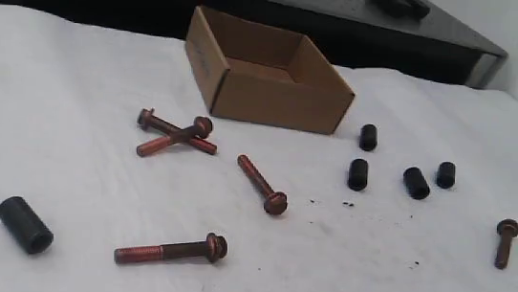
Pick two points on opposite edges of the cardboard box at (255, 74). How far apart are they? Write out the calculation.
Actual span ≈ 18.6 cm
Endpoints: (187, 55), (351, 101)
Apparent span = √((351 − 187)² + (101 − 55)²) = 170 px
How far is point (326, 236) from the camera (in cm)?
37.3
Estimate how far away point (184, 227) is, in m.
0.33
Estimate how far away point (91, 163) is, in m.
0.35
